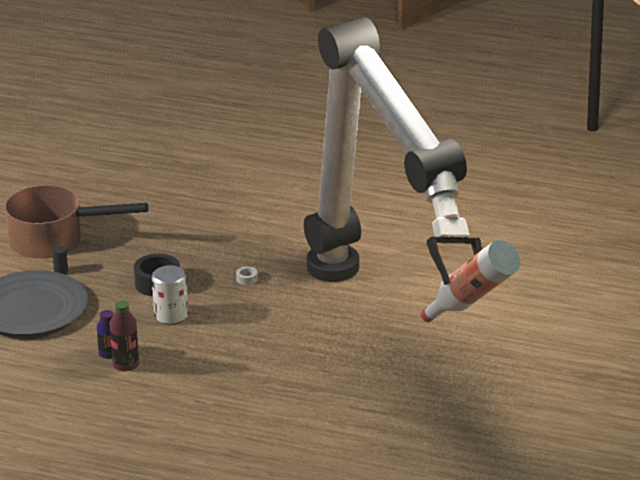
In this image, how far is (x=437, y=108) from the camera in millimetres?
6356

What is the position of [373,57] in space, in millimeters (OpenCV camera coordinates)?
(112, -381, 5321)

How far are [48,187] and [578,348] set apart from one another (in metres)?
1.306

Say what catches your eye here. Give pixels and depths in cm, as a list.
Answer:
- bottle (475, 279): 511.4 cm
- plate (39, 301): 564.1 cm

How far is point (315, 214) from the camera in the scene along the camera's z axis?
18.546 ft

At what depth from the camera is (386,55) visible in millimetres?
6599

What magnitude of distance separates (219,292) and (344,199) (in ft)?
1.157

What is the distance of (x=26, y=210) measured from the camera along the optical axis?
19.367 feet

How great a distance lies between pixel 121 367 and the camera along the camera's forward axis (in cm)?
541.0

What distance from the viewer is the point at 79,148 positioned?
20.405 ft

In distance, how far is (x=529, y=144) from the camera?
20.330 feet

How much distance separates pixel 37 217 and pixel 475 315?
1.080 m

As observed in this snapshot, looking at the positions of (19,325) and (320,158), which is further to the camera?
(320,158)

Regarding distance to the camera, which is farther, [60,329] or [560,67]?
[560,67]

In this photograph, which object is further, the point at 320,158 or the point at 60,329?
the point at 320,158

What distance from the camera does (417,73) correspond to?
6.513 meters

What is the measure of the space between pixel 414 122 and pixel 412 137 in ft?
0.106

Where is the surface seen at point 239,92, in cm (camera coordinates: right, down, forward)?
(-20.3, -37.3, 644.5)
